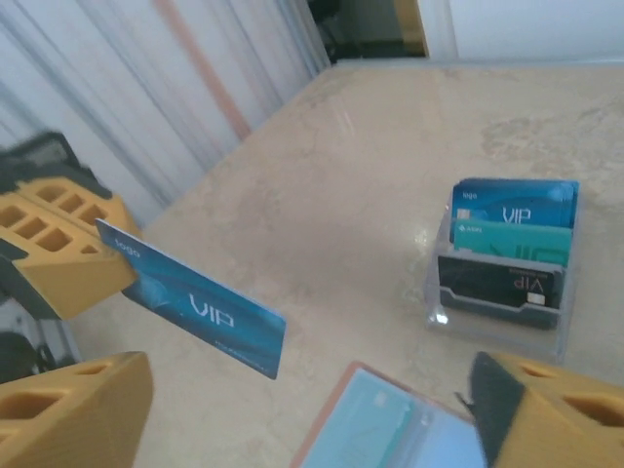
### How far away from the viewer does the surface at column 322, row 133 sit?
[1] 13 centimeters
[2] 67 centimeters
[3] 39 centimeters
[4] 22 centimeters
2

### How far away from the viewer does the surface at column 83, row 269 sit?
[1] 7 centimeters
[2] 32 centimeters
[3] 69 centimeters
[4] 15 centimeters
4

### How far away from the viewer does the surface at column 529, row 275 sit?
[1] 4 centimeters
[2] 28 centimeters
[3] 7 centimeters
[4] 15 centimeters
2

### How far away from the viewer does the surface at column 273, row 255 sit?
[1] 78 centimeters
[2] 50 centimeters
2

